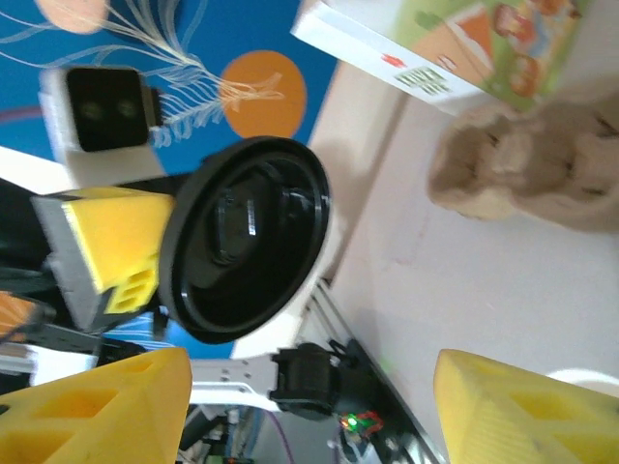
Operator: What lateral offset separates the brown pulp carrier at pixel (522,164) from the gripper's fingertips in cm?
Robot: 17.4 centimeters right
Operator: What lateral offset separates the lid at pixel (247,237) from the gripper's fingertips in cm?
Robot: 3.0 centimeters left
Operator: Along the line the hand is pointing, how far ahead of the fingertips does the lid at pixel (247,237) lie in cm?
Robot: 8.3 centimeters
Operator: How far forward is the brown pulp carrier at pixel (522,164), measured from the fingertips along where the gripper points in cm?
Robot: 23.7 centimeters
